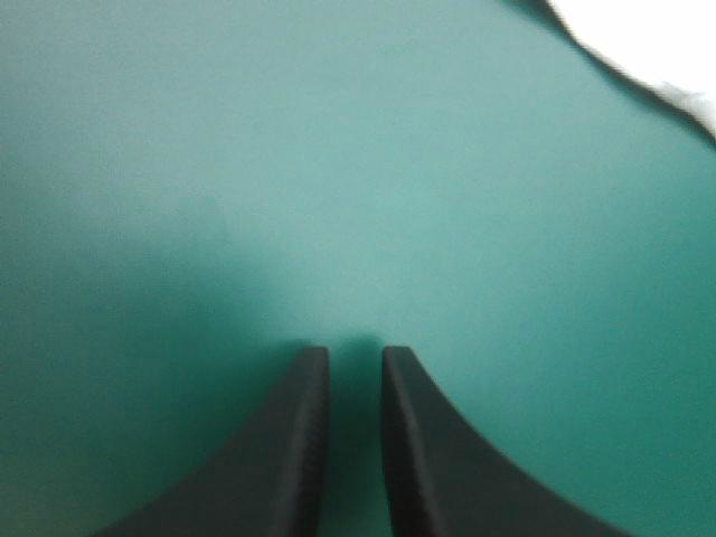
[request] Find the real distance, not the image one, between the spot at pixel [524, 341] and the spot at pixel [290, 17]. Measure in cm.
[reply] Approximately 10 cm.
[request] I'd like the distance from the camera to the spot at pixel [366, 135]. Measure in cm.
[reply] 13 cm, roughly.
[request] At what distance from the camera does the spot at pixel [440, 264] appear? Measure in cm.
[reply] Around 14 cm.
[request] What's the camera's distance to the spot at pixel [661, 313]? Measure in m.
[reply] The camera is 0.15 m from the spot at pixel [661, 313].
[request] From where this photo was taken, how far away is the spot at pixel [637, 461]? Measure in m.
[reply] 0.14 m.
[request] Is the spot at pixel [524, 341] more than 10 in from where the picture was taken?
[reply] No.
